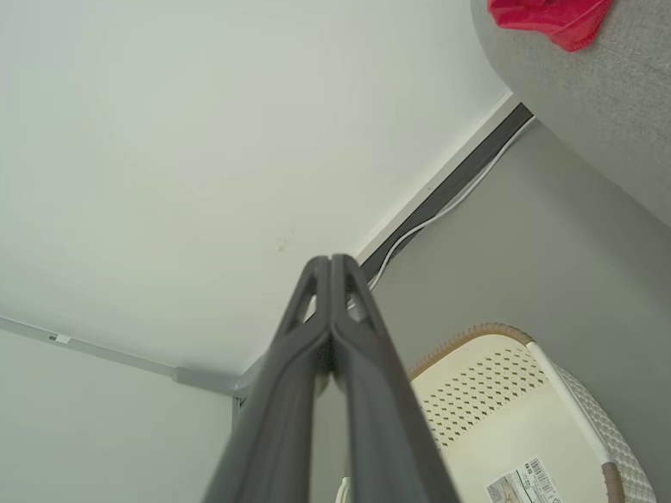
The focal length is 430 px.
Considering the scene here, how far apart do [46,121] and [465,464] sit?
2.310 feet

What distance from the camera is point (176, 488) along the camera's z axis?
2.482 ft

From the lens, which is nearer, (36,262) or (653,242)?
(653,242)

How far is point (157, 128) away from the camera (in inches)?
23.32

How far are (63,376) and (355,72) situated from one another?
73.0 cm

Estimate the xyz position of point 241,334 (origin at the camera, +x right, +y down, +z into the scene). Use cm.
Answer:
(-19.6, 17.3, 89.1)

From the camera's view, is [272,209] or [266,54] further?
[272,209]

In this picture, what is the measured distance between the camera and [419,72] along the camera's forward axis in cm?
60.3

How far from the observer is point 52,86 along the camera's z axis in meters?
0.526

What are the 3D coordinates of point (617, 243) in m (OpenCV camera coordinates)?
(0.320, -0.009, 0.493)

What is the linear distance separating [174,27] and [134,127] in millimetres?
153

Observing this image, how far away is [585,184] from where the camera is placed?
0.552 m

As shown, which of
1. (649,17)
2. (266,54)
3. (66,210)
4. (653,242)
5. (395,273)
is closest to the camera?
(649,17)

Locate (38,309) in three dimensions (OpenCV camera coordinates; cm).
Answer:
(-54.9, 10.8, 76.2)

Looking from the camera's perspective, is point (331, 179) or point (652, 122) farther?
point (331, 179)

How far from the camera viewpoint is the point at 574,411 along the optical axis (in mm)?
325

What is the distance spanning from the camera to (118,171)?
62.3cm

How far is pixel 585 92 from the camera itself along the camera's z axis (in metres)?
0.265

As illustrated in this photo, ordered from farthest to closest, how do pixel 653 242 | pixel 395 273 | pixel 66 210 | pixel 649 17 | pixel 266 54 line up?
pixel 395 273 → pixel 66 210 → pixel 266 54 → pixel 653 242 → pixel 649 17

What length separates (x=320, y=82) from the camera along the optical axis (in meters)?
0.589

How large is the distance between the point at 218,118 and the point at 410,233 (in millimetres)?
384

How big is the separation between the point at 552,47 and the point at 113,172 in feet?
1.931

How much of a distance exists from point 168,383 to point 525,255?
72.3 centimetres
